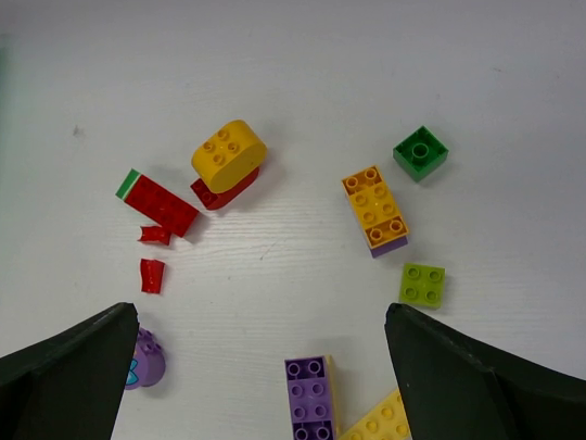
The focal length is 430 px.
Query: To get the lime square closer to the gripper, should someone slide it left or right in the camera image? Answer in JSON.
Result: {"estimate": "left"}
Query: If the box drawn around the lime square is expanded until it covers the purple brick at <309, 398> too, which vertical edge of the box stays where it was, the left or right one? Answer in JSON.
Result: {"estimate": "right"}
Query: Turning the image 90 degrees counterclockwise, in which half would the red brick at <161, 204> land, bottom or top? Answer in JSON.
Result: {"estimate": "bottom"}
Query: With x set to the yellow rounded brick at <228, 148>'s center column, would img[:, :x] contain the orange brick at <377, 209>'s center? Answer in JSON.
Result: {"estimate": "no"}
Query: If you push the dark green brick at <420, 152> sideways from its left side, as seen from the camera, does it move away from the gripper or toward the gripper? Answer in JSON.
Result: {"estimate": "away from the gripper"}
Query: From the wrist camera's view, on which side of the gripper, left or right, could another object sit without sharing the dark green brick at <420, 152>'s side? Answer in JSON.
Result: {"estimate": "left"}
